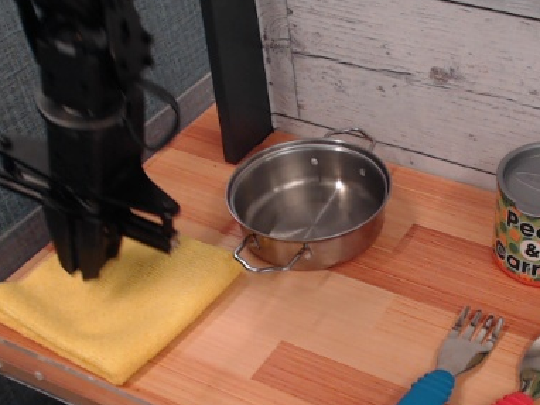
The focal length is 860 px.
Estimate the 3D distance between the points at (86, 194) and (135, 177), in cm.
2.7
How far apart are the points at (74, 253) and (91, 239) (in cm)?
3.0
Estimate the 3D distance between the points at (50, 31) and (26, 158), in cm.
8.1
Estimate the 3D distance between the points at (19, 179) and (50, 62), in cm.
9.3
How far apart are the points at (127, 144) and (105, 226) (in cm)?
4.4
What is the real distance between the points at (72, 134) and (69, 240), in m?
0.07
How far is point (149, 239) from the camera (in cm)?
45.6
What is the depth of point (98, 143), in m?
0.41
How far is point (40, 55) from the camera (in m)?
0.39
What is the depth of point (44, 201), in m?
0.45
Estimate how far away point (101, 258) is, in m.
0.47
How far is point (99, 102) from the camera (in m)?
0.40
